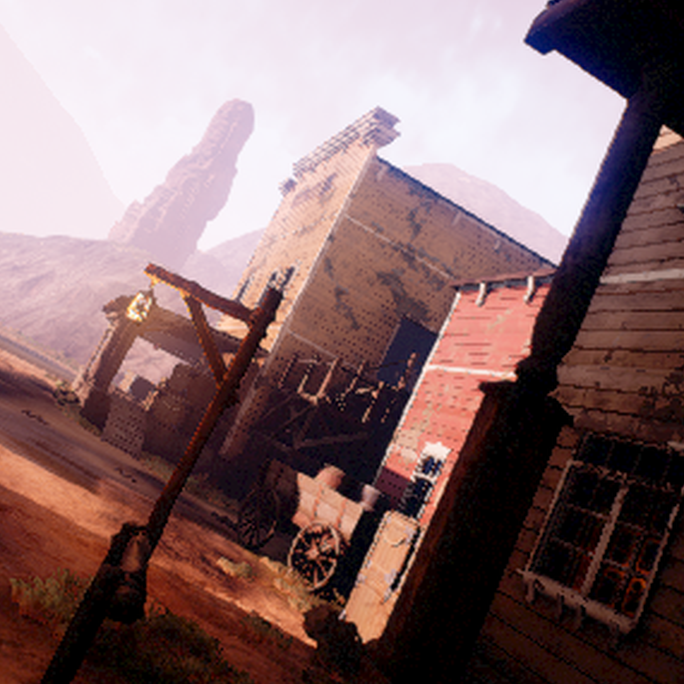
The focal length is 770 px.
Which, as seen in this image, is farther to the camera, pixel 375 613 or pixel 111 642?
pixel 375 613

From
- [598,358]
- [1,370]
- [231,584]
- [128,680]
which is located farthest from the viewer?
[1,370]

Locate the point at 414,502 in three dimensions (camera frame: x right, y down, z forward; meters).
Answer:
(1.38, 3.25, 16.88)

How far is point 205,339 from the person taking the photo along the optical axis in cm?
874

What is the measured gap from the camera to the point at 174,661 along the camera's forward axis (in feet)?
21.0

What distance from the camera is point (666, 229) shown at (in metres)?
8.21

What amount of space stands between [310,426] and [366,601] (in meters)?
9.61

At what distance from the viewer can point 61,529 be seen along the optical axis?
8518 mm

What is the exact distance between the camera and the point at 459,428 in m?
15.8

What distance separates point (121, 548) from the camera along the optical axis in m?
5.47

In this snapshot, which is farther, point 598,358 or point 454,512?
point 598,358

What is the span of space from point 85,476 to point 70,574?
5.84 meters

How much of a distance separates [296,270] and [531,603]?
59.3 feet

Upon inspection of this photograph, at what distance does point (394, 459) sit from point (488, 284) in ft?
14.3

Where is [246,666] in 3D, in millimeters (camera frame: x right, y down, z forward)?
(-935, 2930, 7445)

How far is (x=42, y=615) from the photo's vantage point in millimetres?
5603

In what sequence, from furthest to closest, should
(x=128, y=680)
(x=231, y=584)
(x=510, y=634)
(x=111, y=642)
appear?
(x=231, y=584) → (x=510, y=634) → (x=111, y=642) → (x=128, y=680)

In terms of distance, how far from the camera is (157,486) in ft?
53.8

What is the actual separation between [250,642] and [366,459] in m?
13.6

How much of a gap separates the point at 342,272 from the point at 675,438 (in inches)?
676

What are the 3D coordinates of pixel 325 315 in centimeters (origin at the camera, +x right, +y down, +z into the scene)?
(-61, -89, 2340)

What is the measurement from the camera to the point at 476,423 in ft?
13.3

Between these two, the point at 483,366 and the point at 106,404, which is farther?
the point at 106,404
